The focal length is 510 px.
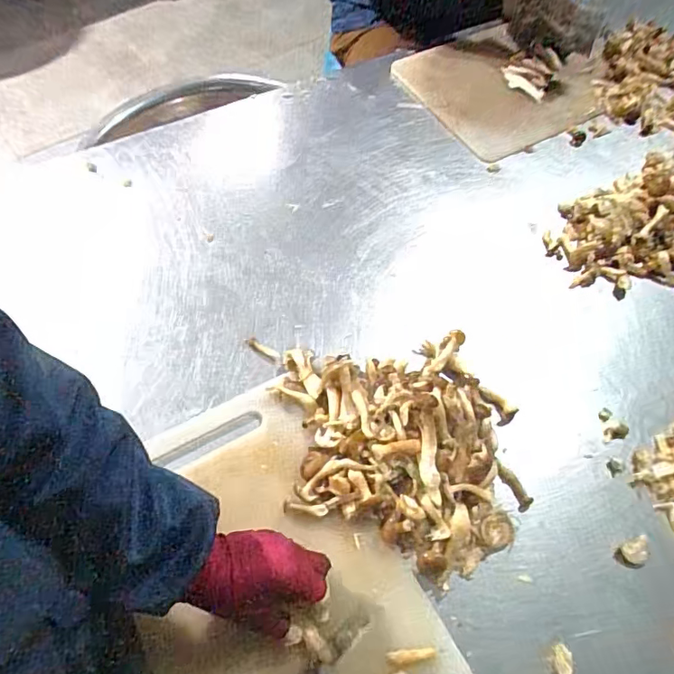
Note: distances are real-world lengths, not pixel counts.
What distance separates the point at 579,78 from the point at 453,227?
418mm

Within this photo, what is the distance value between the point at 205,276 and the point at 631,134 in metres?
0.735

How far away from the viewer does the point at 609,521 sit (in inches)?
21.12

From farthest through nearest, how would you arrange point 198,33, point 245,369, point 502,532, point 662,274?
point 198,33 > point 662,274 > point 245,369 > point 502,532

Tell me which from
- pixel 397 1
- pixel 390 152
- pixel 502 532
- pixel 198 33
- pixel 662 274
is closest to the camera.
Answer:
pixel 502 532

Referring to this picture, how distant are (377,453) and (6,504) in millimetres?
315

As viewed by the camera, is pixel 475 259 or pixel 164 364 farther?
pixel 475 259

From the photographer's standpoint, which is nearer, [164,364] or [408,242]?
[164,364]

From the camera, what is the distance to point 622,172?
0.796m

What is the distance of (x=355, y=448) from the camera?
532 millimetres

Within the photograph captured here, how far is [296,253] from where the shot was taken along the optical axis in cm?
71.4

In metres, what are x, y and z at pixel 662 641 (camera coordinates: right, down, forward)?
(0.310, 0.290, 0.483)

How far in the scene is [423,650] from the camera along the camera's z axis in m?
0.469

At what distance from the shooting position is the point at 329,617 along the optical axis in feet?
1.552

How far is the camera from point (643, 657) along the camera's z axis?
478 mm

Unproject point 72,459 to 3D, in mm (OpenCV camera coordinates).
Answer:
(-182, 84, 349)

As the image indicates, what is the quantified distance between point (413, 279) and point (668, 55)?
69.4 cm

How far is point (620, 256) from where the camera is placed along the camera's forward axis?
0.702 metres

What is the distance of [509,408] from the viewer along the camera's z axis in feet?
1.960

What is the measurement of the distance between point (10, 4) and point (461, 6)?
6.714ft

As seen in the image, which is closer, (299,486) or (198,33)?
(299,486)

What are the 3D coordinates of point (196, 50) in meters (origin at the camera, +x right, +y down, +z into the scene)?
(-0.610, -1.246, 2.209)

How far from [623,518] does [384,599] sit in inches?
10.59
